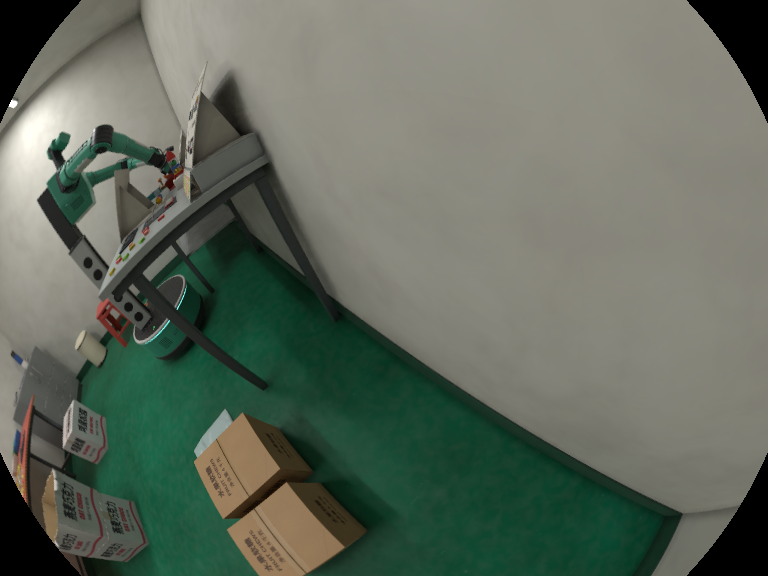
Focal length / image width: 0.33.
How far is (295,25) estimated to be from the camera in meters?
0.217

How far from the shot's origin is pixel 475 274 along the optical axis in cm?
37.1

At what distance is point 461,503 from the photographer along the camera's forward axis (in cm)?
57.3

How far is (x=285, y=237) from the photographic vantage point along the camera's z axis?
0.790 m

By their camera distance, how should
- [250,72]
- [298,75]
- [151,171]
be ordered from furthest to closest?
[151,171], [250,72], [298,75]

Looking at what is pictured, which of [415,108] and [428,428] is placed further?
[428,428]

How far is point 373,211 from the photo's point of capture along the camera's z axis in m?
0.452

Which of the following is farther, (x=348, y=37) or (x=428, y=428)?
(x=428, y=428)

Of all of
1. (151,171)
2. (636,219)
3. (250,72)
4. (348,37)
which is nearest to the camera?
(636,219)

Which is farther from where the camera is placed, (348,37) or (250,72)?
(250,72)

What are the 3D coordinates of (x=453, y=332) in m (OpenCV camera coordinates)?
(0.156, 0.100, 0.546)

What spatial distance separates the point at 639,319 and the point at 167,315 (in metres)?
1.030

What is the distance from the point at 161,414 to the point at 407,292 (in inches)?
63.65

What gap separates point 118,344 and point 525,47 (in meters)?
3.224

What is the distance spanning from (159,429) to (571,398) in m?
1.860

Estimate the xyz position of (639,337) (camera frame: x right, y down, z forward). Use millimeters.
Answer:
(320, 62, 194)

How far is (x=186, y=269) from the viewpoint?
194.6 centimetres

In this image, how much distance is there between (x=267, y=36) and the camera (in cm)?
25.9

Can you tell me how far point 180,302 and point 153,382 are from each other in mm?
653

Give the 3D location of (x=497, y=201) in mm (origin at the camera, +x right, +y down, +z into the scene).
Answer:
(130, -99, 258)

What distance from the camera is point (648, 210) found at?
126 mm

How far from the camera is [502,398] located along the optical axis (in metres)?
0.588

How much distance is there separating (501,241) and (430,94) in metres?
0.197
